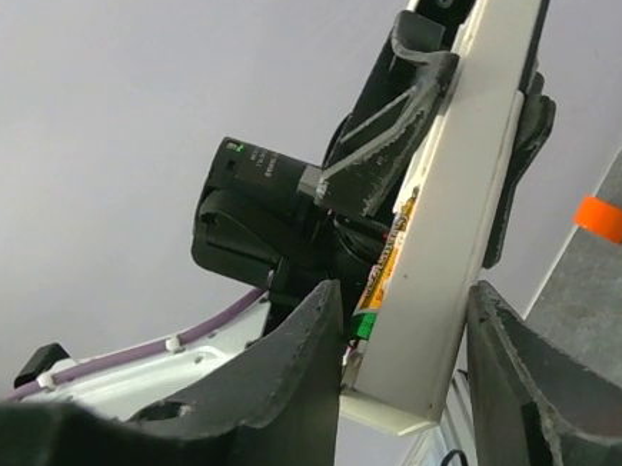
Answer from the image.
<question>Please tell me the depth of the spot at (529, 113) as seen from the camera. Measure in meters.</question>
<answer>Roughly 0.167 meters from the viewpoint.</answer>
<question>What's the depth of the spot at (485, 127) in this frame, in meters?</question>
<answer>It's 0.163 meters away.</answer>
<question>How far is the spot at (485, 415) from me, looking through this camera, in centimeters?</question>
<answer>10.0 centimeters, roughly.</answer>
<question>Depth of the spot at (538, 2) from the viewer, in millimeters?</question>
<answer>I'd say 187 millimeters.</answer>
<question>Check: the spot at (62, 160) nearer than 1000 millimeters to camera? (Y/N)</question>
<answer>Y.</answer>
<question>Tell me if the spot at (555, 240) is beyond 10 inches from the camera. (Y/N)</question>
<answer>Y.</answer>
